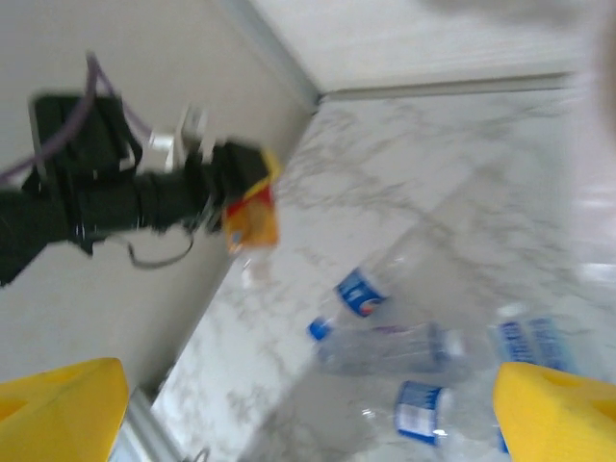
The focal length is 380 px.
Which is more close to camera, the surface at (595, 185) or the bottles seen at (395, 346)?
the surface at (595, 185)

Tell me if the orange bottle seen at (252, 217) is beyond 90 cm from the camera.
no

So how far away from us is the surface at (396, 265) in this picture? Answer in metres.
~0.529 m

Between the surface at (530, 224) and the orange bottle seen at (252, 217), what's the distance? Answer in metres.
~0.325 m

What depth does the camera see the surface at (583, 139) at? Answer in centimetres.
~15.8 cm

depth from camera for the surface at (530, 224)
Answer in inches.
~17.5 in

